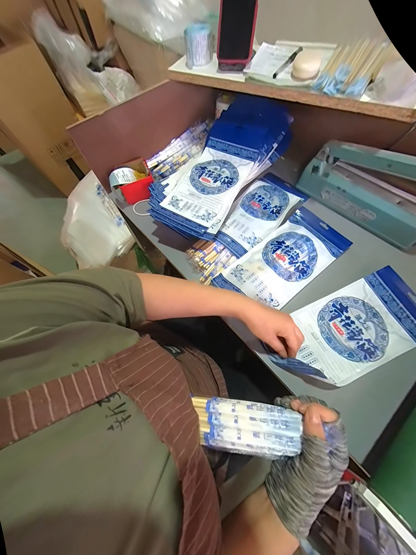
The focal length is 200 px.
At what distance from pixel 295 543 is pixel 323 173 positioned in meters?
0.648

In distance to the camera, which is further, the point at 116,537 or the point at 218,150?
the point at 218,150

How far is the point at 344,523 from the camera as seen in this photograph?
0.648 meters

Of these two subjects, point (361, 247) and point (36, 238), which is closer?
point (361, 247)

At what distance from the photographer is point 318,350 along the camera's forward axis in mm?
377

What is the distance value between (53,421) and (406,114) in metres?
0.675

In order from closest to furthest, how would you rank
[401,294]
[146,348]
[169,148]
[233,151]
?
[146,348] → [401,294] → [233,151] → [169,148]

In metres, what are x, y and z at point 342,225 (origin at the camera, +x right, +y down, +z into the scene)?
(0.352, -0.136, 0.517)

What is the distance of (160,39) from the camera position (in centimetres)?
82.9

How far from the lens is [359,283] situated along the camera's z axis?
414 millimetres

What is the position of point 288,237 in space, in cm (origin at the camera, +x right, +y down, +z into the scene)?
(18.8, -9.4, 46.4)

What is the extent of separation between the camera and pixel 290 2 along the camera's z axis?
1.871 ft

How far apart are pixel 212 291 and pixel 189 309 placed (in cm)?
5.0

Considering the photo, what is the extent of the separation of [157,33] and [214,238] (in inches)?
39.74

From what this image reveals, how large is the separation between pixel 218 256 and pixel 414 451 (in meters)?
0.426

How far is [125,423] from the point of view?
18.0cm

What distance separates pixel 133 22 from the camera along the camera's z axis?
2.742 feet

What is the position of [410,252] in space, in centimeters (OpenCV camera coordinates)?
(45.8, -5.6, 44.7)

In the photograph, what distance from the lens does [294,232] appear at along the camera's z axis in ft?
1.549

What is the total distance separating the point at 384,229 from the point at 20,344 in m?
0.656

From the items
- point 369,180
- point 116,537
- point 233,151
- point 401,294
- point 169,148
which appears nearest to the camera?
point 116,537

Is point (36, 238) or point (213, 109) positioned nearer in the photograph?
point (213, 109)

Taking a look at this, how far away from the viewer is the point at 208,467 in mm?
231
